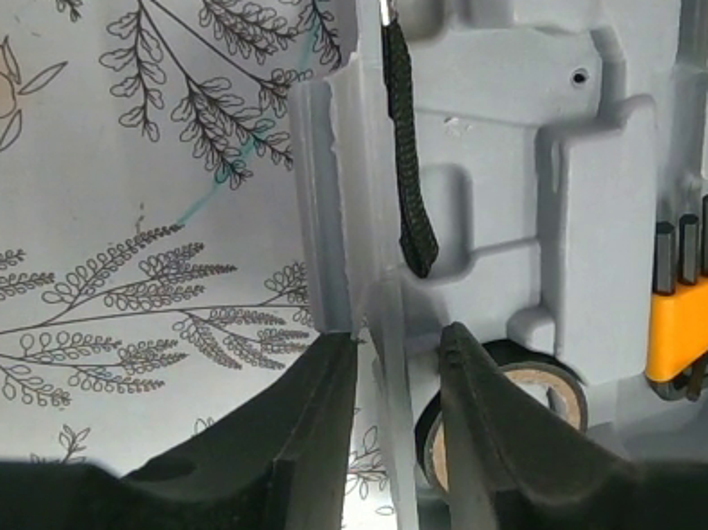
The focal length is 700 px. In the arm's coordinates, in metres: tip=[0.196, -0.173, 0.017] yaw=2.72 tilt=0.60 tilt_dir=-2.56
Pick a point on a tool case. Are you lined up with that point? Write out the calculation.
Tool case: at (606, 81)
Where the gripper would land, going straight down: (393, 335)
Gap right in the picture: about 0.045 m
Gap up in the picture: about 0.052 m
Picture right, in the arm's axes = (cos(yaw), sin(yaw)) = (cos(2.72), sin(2.72)) = (-0.912, 0.409)
Picture up, in the arm's axes = (-sin(yaw), cos(yaw)) = (-0.409, -0.912)
Move = gap right * picture right + gap up * picture up = 0.045 * (-0.912, 0.409) + 0.052 * (-0.409, -0.912) = (-0.062, -0.029) m
Target = tip + move = (0.196, -0.173) + (-0.062, -0.029) = (0.134, -0.202) m
Length of the move = sqrt((-0.062)^2 + (-0.029)^2) = 0.068 m
Lined up (within 0.02 m)? 0.068 >= 0.02, so no
